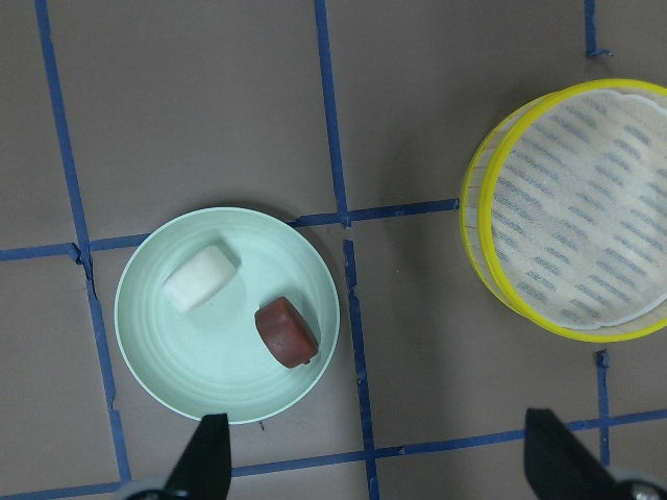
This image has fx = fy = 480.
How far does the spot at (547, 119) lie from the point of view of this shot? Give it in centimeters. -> Roughly 42.4 cm from the viewpoint.
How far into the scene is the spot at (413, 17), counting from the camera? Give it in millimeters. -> I'd estimate 439 mm.
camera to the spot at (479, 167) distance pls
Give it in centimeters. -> 42.4 cm, roughly.
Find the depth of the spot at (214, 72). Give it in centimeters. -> 43.8 cm or so.
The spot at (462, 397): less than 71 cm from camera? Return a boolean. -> True
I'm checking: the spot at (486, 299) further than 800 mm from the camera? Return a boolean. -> False
